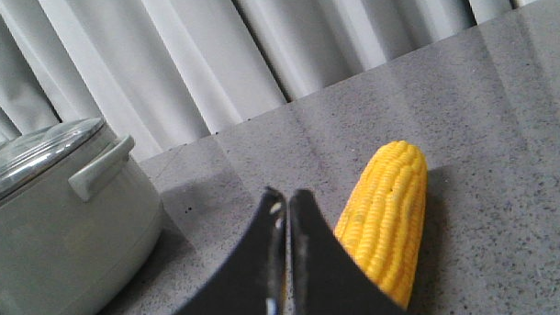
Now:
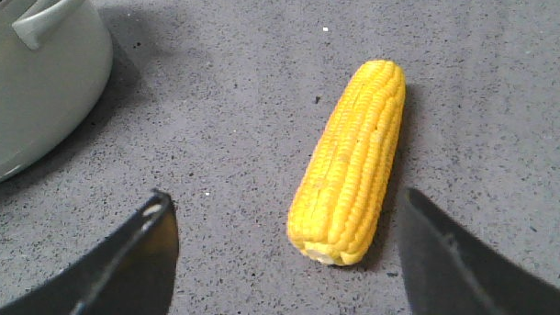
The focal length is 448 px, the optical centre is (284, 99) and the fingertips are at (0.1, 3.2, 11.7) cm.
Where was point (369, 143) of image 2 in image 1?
[385, 203]
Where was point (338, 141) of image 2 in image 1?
[353, 208]
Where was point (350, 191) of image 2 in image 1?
[368, 244]
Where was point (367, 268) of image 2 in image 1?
out of view
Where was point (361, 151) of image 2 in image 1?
[377, 210]
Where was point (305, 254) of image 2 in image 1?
out of view
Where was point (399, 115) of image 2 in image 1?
[420, 182]
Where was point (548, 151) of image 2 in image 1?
out of view
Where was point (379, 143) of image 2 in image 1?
[397, 202]
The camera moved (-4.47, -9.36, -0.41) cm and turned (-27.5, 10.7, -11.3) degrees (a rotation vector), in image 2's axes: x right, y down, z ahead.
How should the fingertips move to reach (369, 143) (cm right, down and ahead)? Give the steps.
In image 1: (385, 203)
Lens distortion: small
With the camera's turn undone = (385, 203) rotated by (27.5, -10.7, 11.3) degrees = (298, -6)
Parallax in y = -6 - 143 = -149 px
Pixels from centre = -6 - 99 = -105 px
Depth = (focal length * move down - pixels from centre * move ahead) / parallax = (448 * (-9.36) - (-105) * (-0.41)) / (-149) = (-4193.28 - 43.05) / (-149) = -4236.33 / (-149) = 28.4 cm
Right of the camera = (x - centre x) * depth / focal length = (369 - 284) * 28.4 / 448 = 5.4 cm
Down from the camera = (y - centre y) * depth / focal length = (143 - 99) * 28.4 / 448 = 2.8 cm
From the fingertips = (right, down, depth) - fingertips = (5.4, 2.8, 28.4) - (0.1, 3.2, 11.7) = (5.3, -0.4, 16.7) cm
Between the fingers? no
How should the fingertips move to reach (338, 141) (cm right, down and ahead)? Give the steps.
In image 1: (353, 208)
Lens distortion: small
With the camera's turn undone = (353, 208) rotated by (27.5, -10.7, 11.3) degrees = (267, -7)
Parallax in y = -7 - 141 = -148 px
Pixels from centre = -7 - 99 = -106 px
Depth = (focal length * move down - pixels from centre * move ahead) / parallax = (448 * (-9.36) - (-106) * (-0.41)) / (-148) = (-4193.28 - 43.46) / (-148) = -4236.74 / (-148) = 28.6 cm
Right of the camera = (x - centre x) * depth / focal length = (338 - 284) * 28.6 / 448 = 3.4 cm
Down from the camera = (y - centre y) * depth / focal length = (141 - 99) * 28.6 / 448 = 2.7 cm
From the fingertips = (right, down, depth) - fingertips = (3.4, 2.7, 28.6) - (0.1, 3.2, 11.7) = (3.3, -0.5, 16.9) cm
Between the fingers? no
